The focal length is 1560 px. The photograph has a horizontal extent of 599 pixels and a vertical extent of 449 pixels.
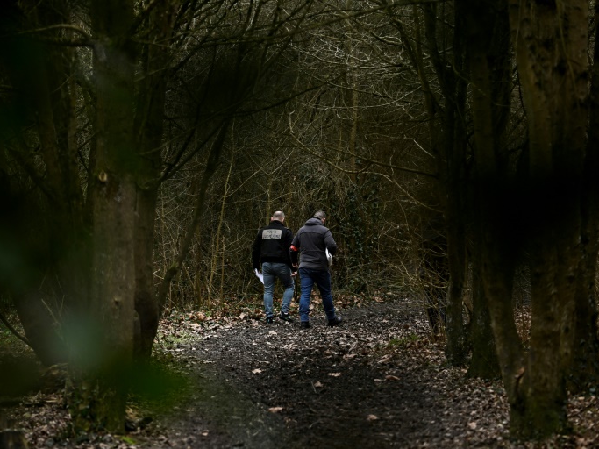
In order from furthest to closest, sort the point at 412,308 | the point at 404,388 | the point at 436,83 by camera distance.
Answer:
the point at 412,308 > the point at 436,83 > the point at 404,388

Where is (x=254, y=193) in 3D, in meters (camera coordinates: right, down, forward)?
(-1.14, -0.80, 39.96)

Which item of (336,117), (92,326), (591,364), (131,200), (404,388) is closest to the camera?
(92,326)

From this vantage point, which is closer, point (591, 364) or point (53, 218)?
point (53, 218)

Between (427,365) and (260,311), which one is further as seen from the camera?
(260,311)

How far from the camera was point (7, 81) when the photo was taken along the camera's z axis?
353cm

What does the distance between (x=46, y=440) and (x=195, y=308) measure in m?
23.2

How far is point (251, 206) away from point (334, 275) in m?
3.23

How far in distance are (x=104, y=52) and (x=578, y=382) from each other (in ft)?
20.3

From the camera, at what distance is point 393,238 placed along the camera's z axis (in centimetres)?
2213

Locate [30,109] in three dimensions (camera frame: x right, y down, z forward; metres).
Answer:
(-0.62, -0.26, 3.57)

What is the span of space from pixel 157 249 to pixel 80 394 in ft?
78.9

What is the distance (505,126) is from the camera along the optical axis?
18.0 metres

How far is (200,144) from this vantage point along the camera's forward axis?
1341cm

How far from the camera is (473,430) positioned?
44.5 feet

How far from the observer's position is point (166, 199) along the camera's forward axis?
118 ft

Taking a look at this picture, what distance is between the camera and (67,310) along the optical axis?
1544 cm

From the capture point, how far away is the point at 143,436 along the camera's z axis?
13.2m

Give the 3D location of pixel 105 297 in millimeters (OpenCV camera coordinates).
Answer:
(-1583, 598, 12758)

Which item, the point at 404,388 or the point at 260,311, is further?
the point at 260,311

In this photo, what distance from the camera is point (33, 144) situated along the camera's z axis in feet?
43.7

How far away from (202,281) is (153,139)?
71.4 feet

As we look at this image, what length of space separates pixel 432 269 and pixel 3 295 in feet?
58.8
